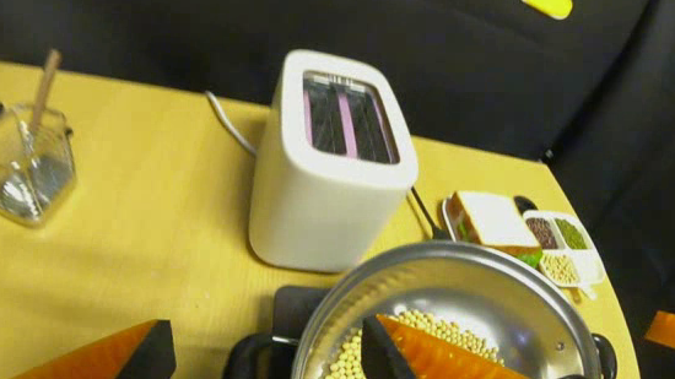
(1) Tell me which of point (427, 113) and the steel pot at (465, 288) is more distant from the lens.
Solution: point (427, 113)
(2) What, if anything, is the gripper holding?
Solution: The gripper does not appear to be holding anything.
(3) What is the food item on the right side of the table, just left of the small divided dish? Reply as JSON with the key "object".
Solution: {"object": "sandwich"}
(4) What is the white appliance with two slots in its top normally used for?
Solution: It is normally used for browning slices of bread with heat.
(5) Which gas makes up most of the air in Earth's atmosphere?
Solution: Nitrogen
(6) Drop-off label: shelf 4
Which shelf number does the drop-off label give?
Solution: The label gives shelf 4.
